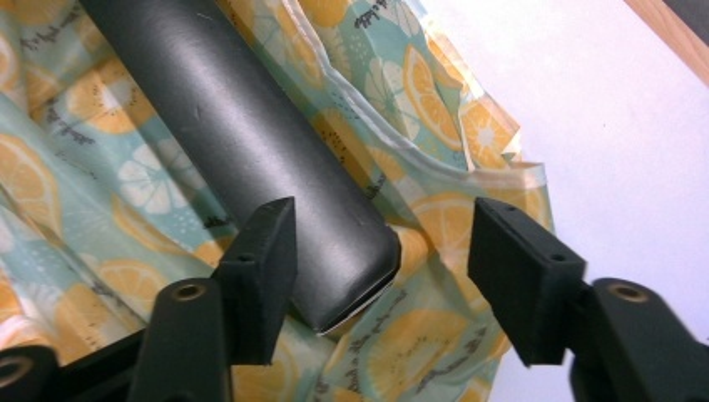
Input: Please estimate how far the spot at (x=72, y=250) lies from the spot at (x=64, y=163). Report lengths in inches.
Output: 1.3 in.
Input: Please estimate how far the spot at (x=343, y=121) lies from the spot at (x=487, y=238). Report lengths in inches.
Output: 4.1 in.
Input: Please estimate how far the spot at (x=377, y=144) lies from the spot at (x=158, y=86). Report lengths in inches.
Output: 3.6 in.
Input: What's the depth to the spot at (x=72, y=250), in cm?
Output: 13.6 cm.
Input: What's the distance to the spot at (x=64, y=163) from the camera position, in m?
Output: 0.135 m.
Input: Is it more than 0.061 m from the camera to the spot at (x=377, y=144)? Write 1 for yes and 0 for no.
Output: 1
